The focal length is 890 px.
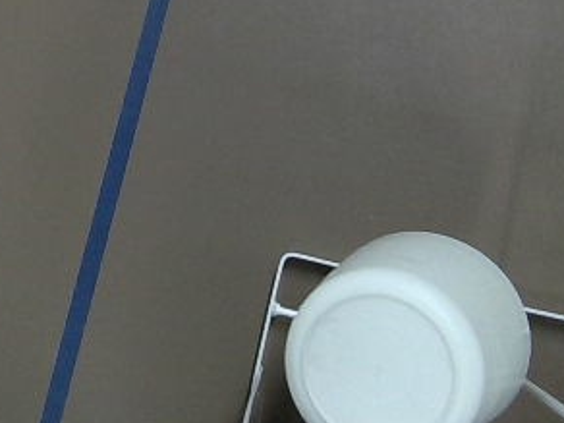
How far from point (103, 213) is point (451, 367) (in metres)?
0.22

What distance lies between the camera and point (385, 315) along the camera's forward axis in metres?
0.27

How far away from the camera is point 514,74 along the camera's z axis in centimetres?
43.0

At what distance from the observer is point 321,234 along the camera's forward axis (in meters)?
0.43

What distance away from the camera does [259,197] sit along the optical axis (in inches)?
16.94

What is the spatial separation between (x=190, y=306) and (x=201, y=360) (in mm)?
26

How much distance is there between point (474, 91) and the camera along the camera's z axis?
430mm

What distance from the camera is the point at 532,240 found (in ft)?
1.40

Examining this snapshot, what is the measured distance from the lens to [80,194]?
1.418 ft

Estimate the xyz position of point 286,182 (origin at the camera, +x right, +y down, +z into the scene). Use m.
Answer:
(0.002, -0.014, 0.430)

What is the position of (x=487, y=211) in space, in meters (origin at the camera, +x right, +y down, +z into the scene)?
(0.093, -0.001, 0.428)

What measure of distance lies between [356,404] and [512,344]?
6.1 centimetres

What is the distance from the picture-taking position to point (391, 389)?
268 mm

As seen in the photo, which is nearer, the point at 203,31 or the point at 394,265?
the point at 394,265

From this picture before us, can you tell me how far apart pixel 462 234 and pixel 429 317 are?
170 millimetres

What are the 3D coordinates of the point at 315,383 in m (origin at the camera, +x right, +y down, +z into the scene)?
(0.009, 0.050, 0.272)

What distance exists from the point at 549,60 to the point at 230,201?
0.529ft

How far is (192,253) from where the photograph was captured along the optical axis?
0.43 metres

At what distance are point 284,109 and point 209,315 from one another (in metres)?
0.10
